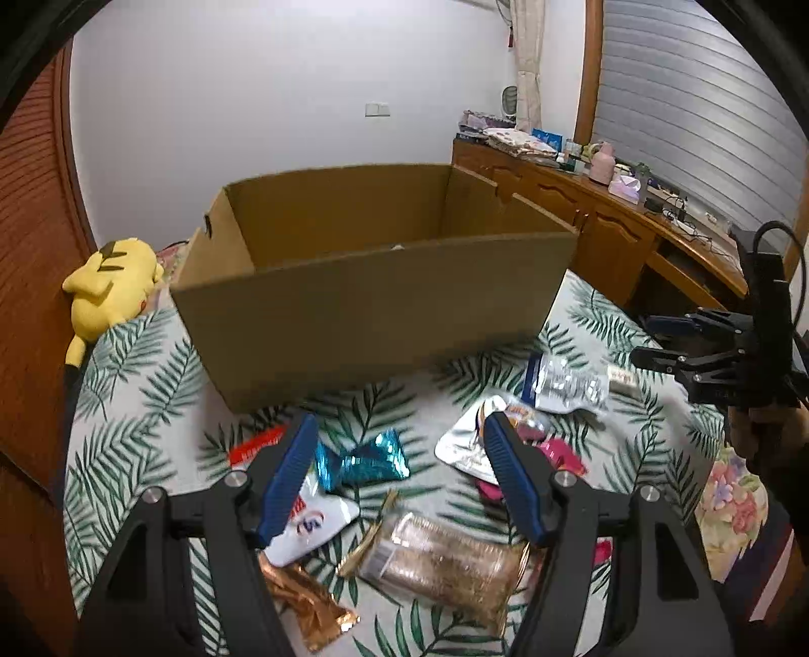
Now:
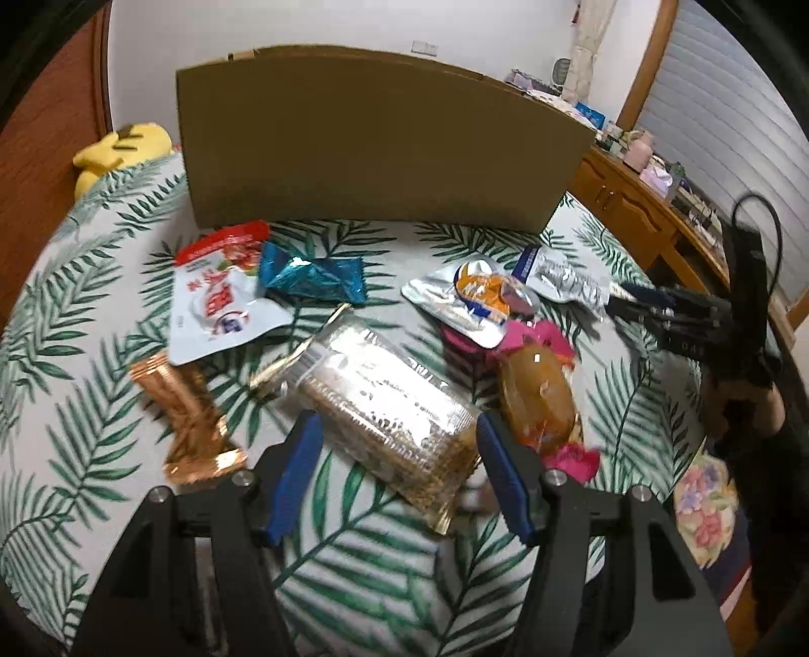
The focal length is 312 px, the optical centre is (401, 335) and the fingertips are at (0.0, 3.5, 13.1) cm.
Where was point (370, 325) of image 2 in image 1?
[419, 496]
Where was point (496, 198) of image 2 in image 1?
[496, 326]
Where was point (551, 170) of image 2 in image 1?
[540, 279]
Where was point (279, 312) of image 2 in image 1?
[345, 506]
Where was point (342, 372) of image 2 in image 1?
[410, 558]
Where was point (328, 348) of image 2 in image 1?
[395, 542]
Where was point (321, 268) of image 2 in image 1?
[367, 459]
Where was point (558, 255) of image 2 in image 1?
[559, 364]
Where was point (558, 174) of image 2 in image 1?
[547, 279]
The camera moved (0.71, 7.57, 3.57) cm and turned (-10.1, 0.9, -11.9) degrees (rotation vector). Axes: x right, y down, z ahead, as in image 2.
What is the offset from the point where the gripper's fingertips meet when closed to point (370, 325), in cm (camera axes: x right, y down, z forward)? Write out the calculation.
Match in image 1: (419, 496)
Lens distortion: too large to triangulate
Depth ≈ 16.8 cm
Right of the camera = (x - centre x) * depth / focal length = (370 - 401) * 16.8 / 312 = -1.7 cm
Down from the camera = (y - centre y) * depth / focal length = (325 - 335) * 16.8 / 312 = -0.5 cm
Offset = (right, down, depth) - fingertips = (-1.7, -0.5, 16.8) - (0.0, 3.5, 13.1) = (-1.7, -4.0, 3.7) cm
Is that point where the fingertips would close? no
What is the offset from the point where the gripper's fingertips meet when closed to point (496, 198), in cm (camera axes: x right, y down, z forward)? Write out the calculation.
Match in image 1: (496, 326)
Lens distortion: too large to triangulate
Depth ≈ 23.1 cm
Right of the camera ≈ 7.8 cm
Down from the camera ≈ -11.3 cm
Offset = (right, down, depth) - fingertips = (7.8, -11.3, 23.1) - (0.0, 3.5, 13.1) = (7.8, -14.8, 10.0) cm
Is that point where the fingertips would close? no
